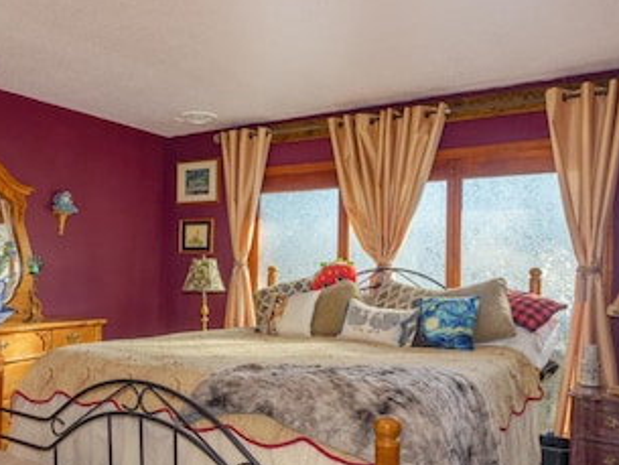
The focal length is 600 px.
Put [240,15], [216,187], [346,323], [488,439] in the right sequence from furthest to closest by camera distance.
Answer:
1. [216,187]
2. [346,323]
3. [240,15]
4. [488,439]

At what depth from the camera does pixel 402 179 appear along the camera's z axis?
14.9 feet

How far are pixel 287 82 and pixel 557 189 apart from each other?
197 centimetres

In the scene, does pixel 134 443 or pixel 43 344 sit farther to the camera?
pixel 43 344

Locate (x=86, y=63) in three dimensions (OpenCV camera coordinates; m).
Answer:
(-1.44, -1.07, 3.83)

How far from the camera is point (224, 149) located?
213 inches

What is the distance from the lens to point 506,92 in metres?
4.27

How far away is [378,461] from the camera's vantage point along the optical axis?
169 centimetres

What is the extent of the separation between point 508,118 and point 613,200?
901 mm

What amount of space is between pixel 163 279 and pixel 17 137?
192 centimetres

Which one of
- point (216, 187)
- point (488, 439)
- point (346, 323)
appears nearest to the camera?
point (488, 439)

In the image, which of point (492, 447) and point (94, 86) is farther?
point (94, 86)

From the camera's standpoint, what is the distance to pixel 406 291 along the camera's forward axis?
396cm

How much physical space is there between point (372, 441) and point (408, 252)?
9.44 feet

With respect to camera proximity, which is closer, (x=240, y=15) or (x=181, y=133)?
(x=240, y=15)

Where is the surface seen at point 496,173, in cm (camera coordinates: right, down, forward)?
(132, -41, 436)

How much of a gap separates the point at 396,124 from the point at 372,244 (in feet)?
3.03

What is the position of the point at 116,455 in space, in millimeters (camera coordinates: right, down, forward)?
(-816, 944, 2448)

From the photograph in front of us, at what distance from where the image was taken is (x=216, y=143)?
559cm

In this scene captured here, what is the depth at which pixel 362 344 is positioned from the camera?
3.58 meters

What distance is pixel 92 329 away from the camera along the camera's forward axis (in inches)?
177

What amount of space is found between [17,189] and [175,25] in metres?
2.08

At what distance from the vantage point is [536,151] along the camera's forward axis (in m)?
4.24
